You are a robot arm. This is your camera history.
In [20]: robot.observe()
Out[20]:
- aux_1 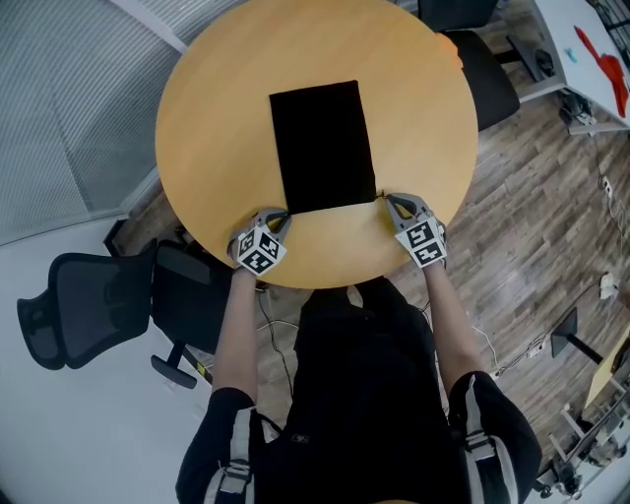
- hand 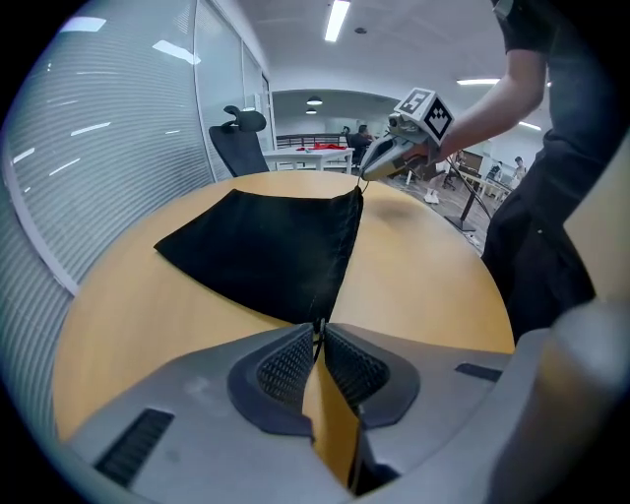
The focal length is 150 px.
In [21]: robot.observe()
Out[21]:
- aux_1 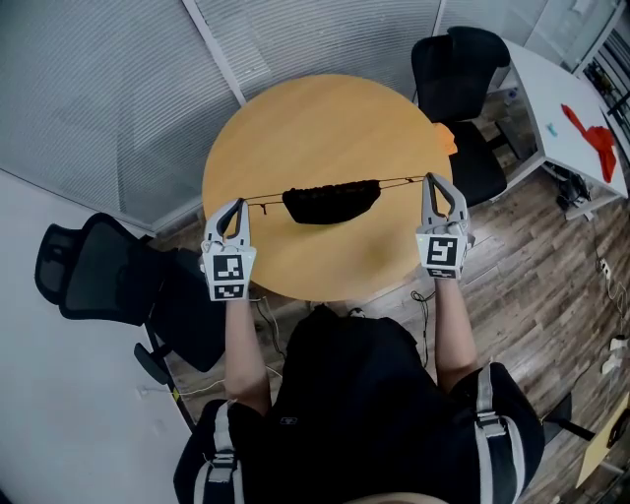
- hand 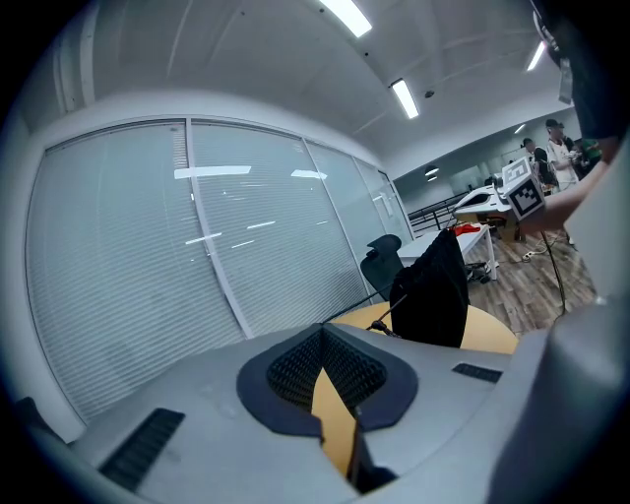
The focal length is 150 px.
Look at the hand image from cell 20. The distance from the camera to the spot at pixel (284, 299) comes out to 14.2 centimetres.
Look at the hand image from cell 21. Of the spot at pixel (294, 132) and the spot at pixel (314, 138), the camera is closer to the spot at pixel (294, 132).
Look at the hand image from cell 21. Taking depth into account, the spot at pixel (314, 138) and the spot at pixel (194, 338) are 209.1 centimetres apart.
